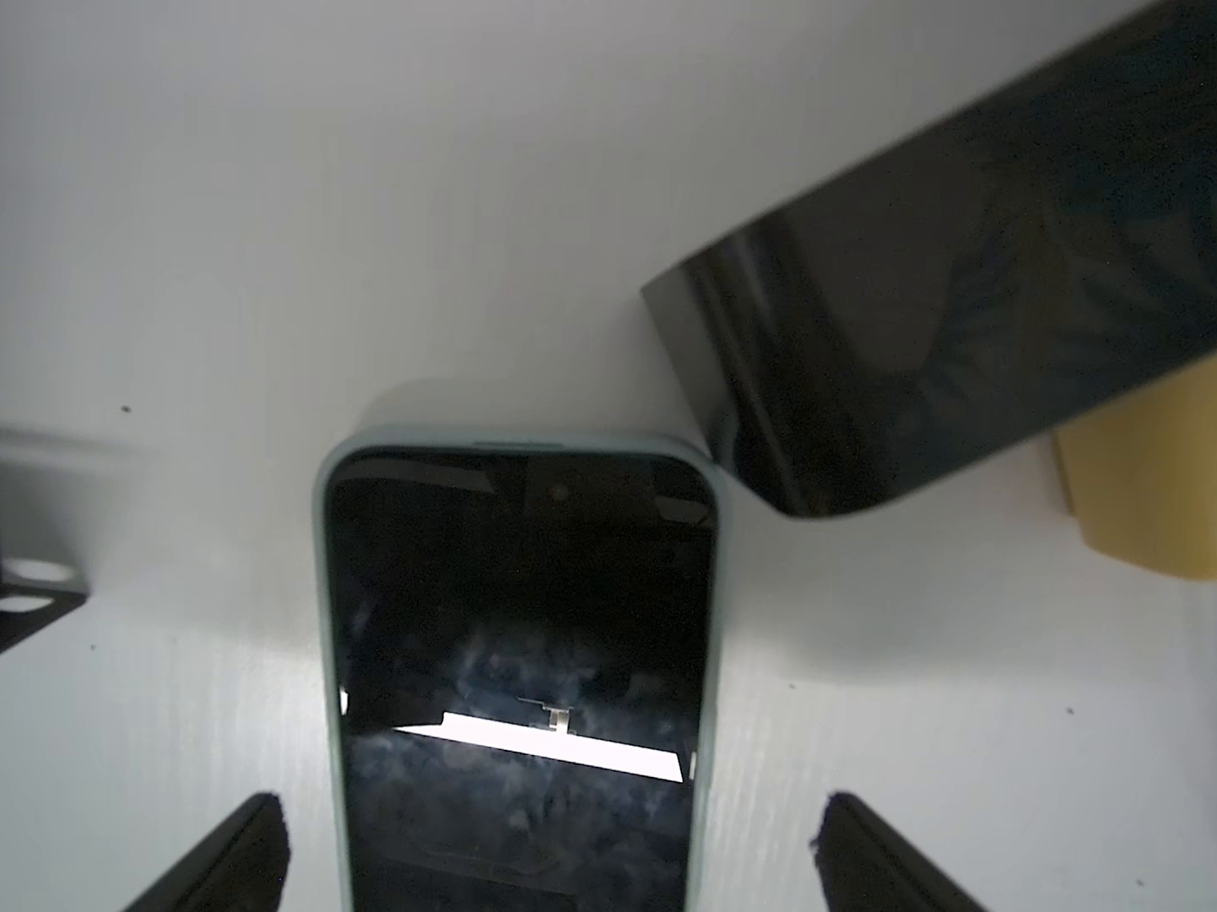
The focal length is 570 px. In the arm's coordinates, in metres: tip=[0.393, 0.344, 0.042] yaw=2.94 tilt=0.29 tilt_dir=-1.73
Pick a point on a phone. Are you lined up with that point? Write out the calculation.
Phone: at (522, 667)
Spot straight below the gripper: (554, 764)
Error right in the picture ≈ -0.006 m
Error up in the picture ≈ 0.018 m
Picture right, in the arm's axes = (cos(yaw), sin(yaw)) = (cos(2.94), sin(2.94)) = (-0.980, 0.200)
Picture up, in the arm's axes = (-sin(yaw), cos(yaw)) = (-0.200, -0.980)
Move = error right × picture right + error up × picture up = -0.006 × (-0.980, 0.200) + 0.018 × (-0.200, -0.980) = (0.002, -0.019) m
Target = tip + move = (0.393, 0.344) + (0.002, -0.019) = (0.395, 0.325) m
Distance to move = √(0.002² + (-0.019)²) = 0.019 m
Lined up (within 0.02 m)? 0.019 < 0.02, so yes
